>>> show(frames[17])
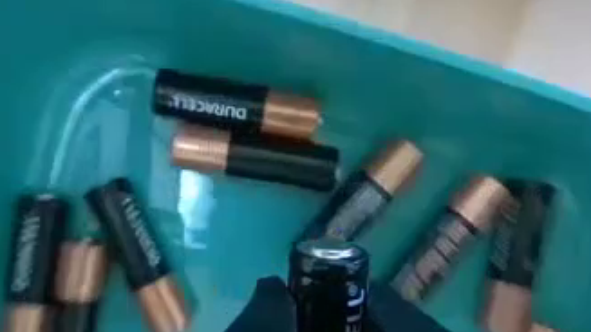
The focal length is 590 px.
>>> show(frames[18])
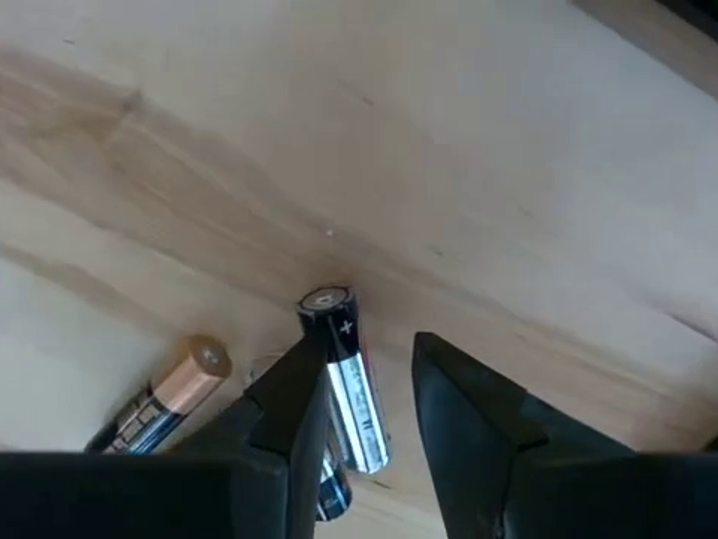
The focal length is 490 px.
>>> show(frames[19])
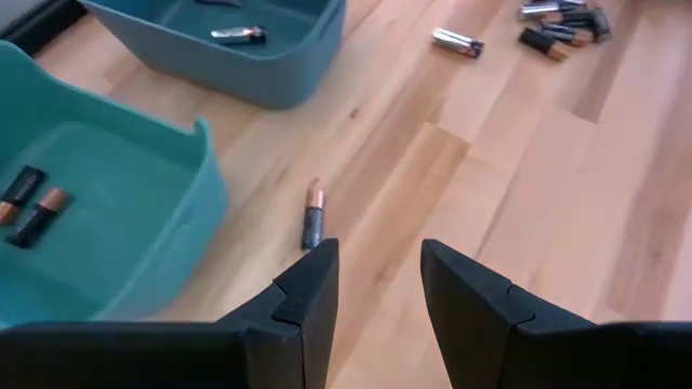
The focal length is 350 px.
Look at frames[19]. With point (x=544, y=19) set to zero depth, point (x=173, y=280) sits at -12cm.
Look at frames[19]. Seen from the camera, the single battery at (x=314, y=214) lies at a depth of 27cm.
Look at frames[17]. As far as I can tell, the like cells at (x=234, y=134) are 17cm from the camera.
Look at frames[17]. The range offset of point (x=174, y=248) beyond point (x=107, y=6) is 3cm.
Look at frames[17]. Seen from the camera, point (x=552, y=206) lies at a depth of 18cm.
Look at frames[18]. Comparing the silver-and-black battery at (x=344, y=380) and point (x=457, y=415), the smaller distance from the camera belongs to point (x=457, y=415).
